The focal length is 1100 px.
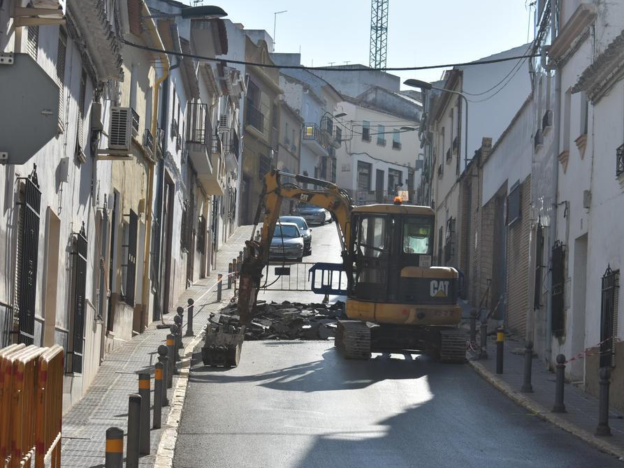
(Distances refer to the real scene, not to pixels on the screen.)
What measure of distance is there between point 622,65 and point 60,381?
1069 centimetres

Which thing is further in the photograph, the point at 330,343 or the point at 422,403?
the point at 330,343

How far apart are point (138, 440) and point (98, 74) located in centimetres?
815

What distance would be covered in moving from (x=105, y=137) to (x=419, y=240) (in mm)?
7271

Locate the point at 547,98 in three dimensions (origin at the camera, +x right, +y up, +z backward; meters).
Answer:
(4.78, 2.75, -22.29)

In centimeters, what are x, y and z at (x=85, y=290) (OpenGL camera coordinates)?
(-323, -80, -1572)

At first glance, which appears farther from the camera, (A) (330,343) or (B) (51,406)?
(A) (330,343)

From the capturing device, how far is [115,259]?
20.5 meters

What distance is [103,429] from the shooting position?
1219 cm

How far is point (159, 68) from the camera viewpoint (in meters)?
25.1

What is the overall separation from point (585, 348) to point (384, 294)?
4.87m

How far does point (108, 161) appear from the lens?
725 inches

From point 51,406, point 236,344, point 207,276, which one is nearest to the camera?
point 51,406

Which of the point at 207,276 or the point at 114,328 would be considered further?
the point at 207,276

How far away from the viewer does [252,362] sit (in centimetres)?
1981

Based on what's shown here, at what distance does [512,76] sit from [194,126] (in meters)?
12.8

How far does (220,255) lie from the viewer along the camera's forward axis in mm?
46264

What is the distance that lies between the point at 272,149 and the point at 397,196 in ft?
133

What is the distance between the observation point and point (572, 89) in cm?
1897

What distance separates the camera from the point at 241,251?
43002 mm

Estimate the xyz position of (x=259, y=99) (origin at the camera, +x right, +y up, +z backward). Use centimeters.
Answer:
(-284, 730, -5969)

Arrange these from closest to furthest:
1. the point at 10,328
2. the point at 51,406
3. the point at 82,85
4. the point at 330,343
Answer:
the point at 51,406, the point at 10,328, the point at 82,85, the point at 330,343

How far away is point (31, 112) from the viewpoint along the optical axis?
7.29 meters
